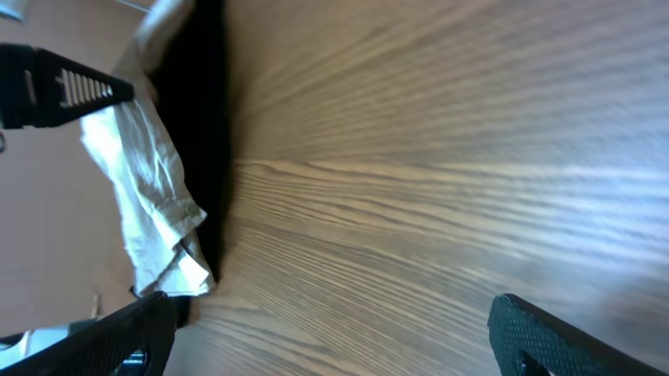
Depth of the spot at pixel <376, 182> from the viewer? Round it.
28 cm
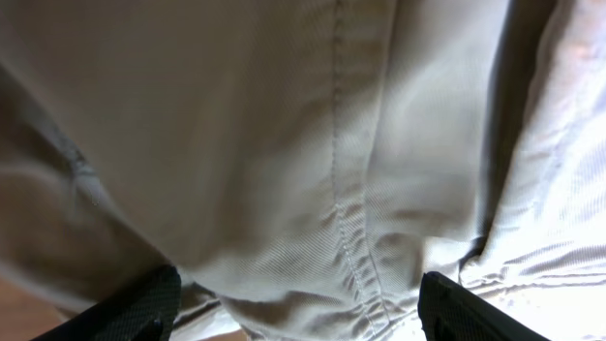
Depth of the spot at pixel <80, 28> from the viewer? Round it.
7 cm
